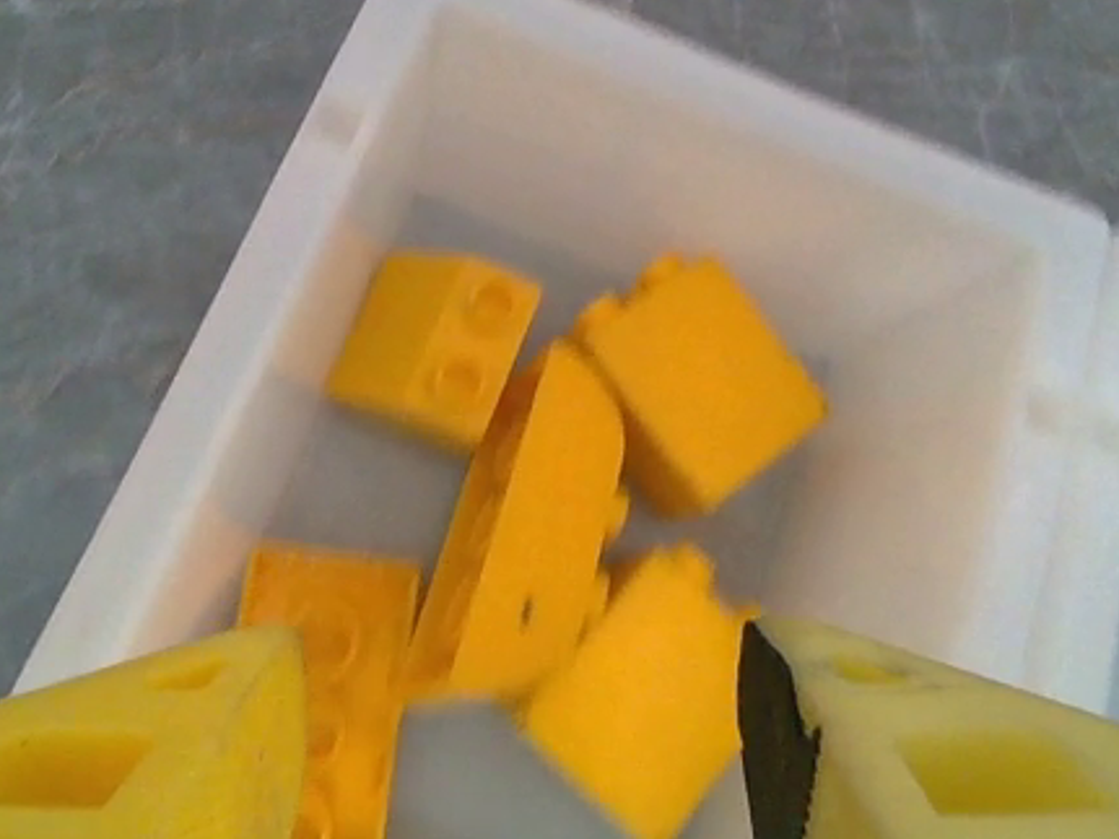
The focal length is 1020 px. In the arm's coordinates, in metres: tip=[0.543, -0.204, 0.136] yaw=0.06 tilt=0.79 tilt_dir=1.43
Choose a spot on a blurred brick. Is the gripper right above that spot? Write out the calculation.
Blurred brick: at (634, 723)
Where the gripper would land: (428, 656)
Gap right in the picture ≈ 0.034 m
Gap up in the picture ≈ -0.011 m
Picture right, in the arm's axes = (cos(yaw), sin(yaw)) = (cos(0.06), sin(0.06)) = (0.998, 0.060)
Picture up, in the arm's axes = (-sin(yaw), cos(yaw)) = (-0.060, 0.998)
Move = gap right * picture right + gap up * picture up = 0.034 * (0.998, 0.060) + (-0.011) * (-0.060, 0.998) = (0.035, -0.009) m
Goal = tip + move = (0.543, -0.204) + (0.035, -0.009) = (0.578, -0.213) m
Length of the move = sqrt(0.035^2 + (-0.009)^2) = 0.036 m
Lined up (within 0.02 m)? 0.036 >= 0.02, so no
